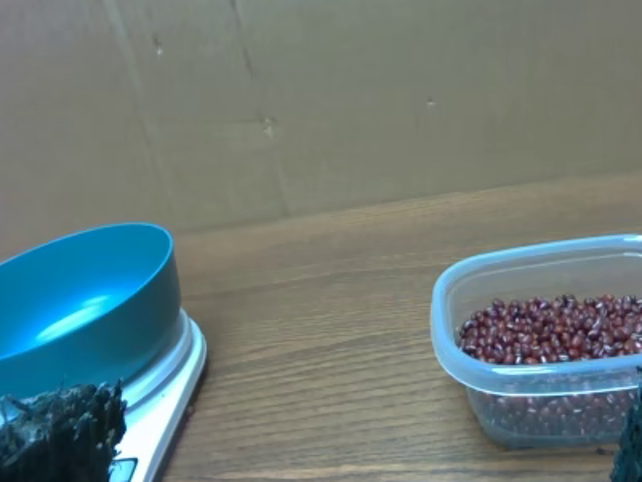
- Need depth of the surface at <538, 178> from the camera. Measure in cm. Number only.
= 58.7
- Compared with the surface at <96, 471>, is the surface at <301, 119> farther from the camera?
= Yes
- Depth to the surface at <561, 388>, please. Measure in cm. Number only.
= 23.4
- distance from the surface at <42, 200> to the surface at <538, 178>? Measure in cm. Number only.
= 62.2
